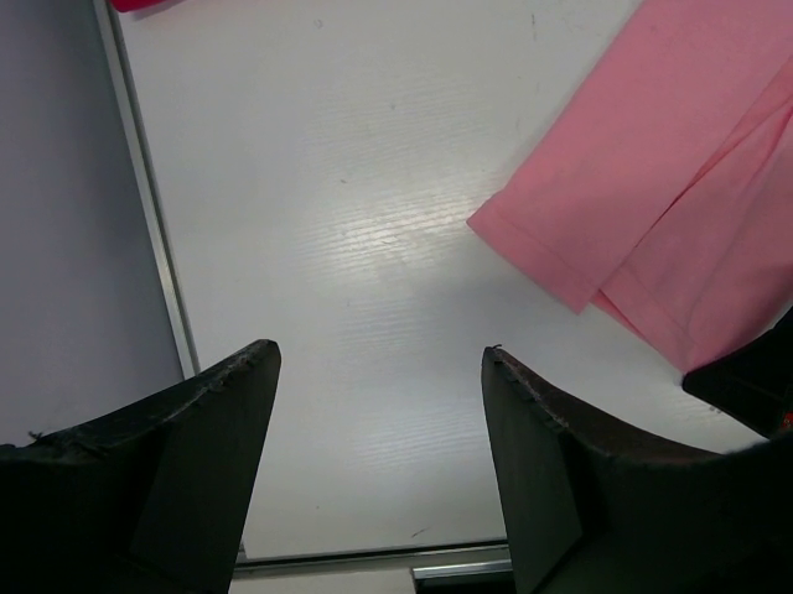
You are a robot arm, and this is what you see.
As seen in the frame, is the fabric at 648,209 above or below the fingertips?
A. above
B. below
A
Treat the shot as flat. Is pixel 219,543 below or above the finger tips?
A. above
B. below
B
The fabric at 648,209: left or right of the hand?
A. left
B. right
B
